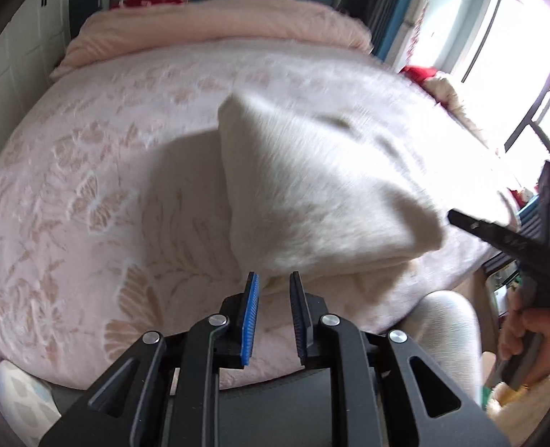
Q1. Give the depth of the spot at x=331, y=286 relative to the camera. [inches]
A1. 9.0 inches

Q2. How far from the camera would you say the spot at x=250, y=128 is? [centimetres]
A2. 22.0 centimetres

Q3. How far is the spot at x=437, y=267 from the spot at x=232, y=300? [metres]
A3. 0.331 metres

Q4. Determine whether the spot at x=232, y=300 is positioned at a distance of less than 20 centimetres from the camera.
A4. yes

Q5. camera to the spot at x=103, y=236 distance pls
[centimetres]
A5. 19.7 centimetres

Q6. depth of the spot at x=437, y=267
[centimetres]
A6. 27.6 centimetres

